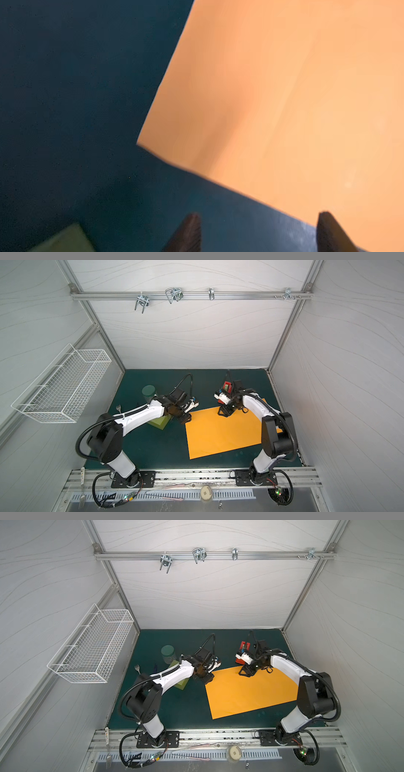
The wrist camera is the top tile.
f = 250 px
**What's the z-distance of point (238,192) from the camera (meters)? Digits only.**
0.17

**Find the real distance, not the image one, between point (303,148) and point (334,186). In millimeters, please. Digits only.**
34

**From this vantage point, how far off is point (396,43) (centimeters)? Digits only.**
13

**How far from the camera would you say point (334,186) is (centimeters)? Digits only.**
16

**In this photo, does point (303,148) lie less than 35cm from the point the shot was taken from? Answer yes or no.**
Yes.

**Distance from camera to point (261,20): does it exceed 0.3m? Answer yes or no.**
No.

